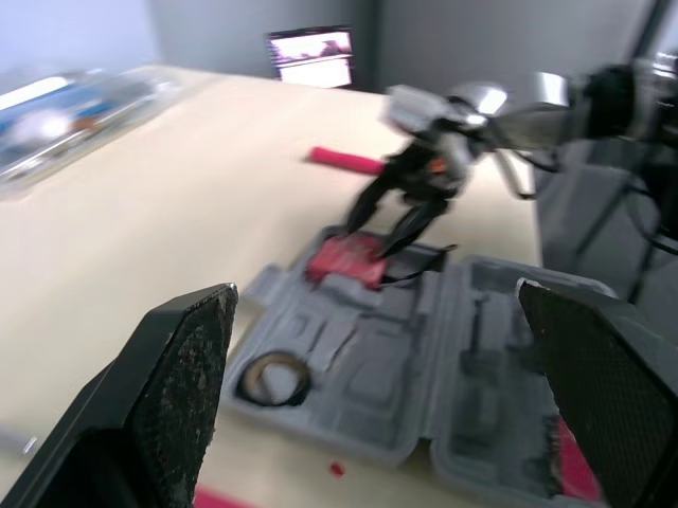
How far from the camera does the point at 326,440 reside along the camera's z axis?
0.228 metres

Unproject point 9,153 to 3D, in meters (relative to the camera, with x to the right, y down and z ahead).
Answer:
(-0.401, -0.120, 0.491)

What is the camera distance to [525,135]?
0.359m

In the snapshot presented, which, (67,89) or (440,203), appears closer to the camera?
(440,203)

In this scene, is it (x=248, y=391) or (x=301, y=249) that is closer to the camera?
(x=248, y=391)

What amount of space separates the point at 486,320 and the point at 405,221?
4.01 inches

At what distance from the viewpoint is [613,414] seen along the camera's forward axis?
0.068m

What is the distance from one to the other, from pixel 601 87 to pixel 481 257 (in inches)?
6.54

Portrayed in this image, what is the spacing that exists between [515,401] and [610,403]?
8.02 inches

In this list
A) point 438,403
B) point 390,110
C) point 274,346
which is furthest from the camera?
point 390,110

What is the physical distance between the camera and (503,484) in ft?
0.684

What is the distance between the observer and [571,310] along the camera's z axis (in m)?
0.081

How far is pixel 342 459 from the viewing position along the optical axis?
22.7cm

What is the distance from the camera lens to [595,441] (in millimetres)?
73

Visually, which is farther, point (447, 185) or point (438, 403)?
point (447, 185)

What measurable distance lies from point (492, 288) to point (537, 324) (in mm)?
251

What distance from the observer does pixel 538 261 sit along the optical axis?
37.4cm

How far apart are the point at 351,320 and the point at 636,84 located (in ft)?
0.944

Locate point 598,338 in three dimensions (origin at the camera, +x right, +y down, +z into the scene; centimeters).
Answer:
(4.4, 1.5, 7.2)

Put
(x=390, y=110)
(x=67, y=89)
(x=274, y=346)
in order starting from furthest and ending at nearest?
(x=67, y=89) → (x=390, y=110) → (x=274, y=346)

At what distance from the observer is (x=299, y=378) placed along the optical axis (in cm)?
25.9

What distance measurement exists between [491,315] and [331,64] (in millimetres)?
982

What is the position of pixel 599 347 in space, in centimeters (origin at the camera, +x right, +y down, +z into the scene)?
(4.4, 1.6, 7.2)
